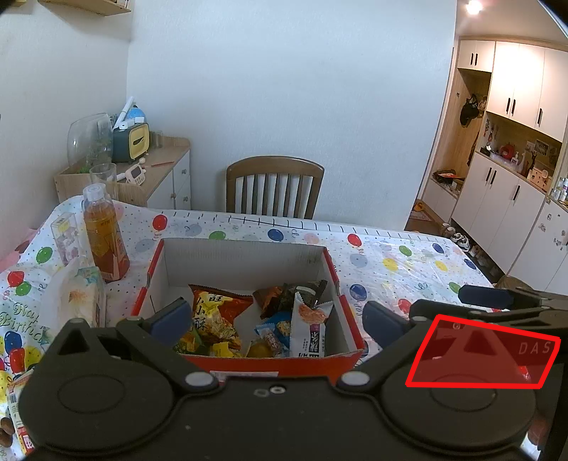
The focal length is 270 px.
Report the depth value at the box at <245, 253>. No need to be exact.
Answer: 44cm
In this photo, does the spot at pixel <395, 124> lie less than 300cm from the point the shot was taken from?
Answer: yes
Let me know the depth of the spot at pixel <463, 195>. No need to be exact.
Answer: 223cm
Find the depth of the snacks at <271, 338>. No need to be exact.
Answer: 35cm
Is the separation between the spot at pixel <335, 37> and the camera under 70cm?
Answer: no
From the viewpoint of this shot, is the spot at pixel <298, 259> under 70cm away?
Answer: yes
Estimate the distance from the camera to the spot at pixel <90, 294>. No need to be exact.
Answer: 32cm
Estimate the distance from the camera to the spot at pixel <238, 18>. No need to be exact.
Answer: 85cm
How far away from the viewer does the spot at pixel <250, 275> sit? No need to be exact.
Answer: 46cm
